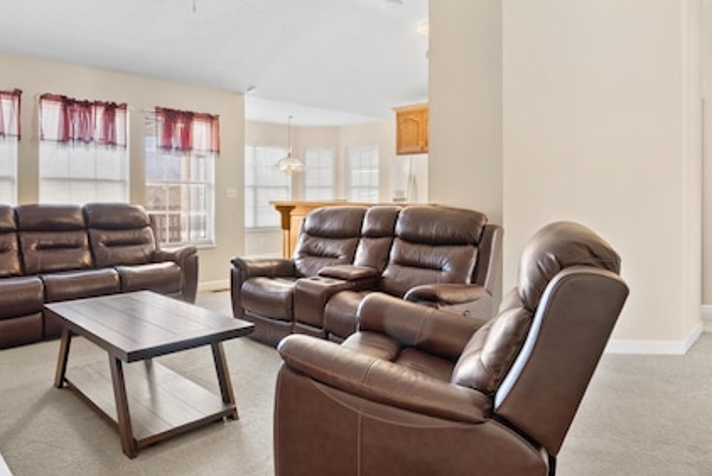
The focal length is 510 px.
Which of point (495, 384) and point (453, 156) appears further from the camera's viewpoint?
point (453, 156)

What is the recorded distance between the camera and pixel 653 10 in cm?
381

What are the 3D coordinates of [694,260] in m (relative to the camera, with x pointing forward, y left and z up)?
(4.36, -2.59, -0.15)

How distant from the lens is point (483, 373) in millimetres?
1617

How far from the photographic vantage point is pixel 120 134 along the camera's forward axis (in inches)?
208

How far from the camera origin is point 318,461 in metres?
1.71

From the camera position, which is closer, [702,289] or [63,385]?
[63,385]

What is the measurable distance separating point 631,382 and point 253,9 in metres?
4.33

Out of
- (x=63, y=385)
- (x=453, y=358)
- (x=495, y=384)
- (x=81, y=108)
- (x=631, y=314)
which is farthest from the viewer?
(x=81, y=108)

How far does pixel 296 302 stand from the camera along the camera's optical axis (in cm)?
362

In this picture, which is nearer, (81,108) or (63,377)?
(63,377)

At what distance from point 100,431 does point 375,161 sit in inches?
309

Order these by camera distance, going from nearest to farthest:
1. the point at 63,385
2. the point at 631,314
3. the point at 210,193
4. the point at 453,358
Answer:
1. the point at 453,358
2. the point at 63,385
3. the point at 631,314
4. the point at 210,193

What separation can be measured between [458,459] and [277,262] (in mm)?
2994

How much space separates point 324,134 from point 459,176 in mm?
6258

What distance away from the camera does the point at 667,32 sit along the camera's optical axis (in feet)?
12.5

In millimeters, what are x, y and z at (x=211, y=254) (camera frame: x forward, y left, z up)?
(6323, 1853, -196)

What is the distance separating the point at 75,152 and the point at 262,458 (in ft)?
13.6

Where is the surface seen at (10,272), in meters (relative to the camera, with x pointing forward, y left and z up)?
(4.00, 2.92, -0.30)

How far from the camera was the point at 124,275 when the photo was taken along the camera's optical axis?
4292 mm

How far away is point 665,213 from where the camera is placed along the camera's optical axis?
156 inches

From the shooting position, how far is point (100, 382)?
114 inches

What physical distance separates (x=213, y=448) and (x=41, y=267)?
2.92 m
